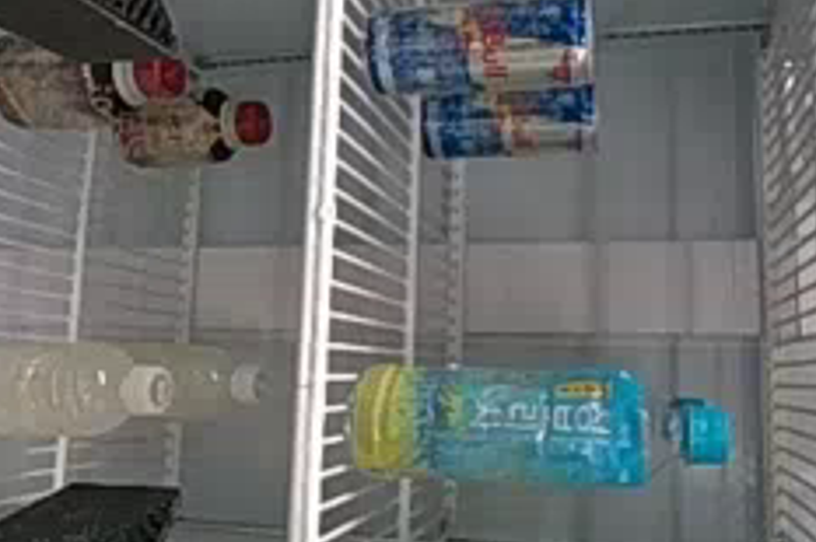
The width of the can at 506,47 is 4.7 cm.
